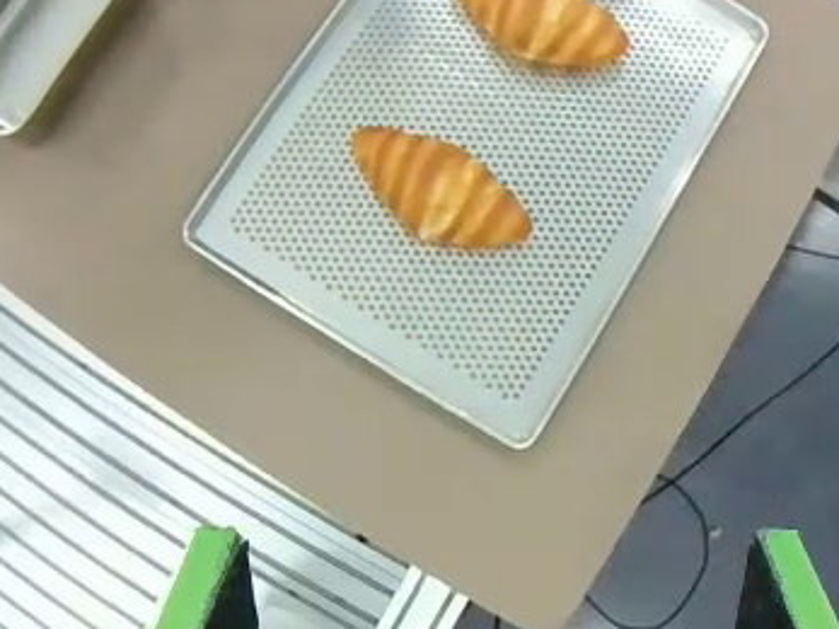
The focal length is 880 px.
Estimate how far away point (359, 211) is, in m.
0.653
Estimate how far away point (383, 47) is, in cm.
67.2
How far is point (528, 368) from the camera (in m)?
0.647
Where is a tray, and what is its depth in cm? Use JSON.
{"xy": [523, 306], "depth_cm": 65.3}
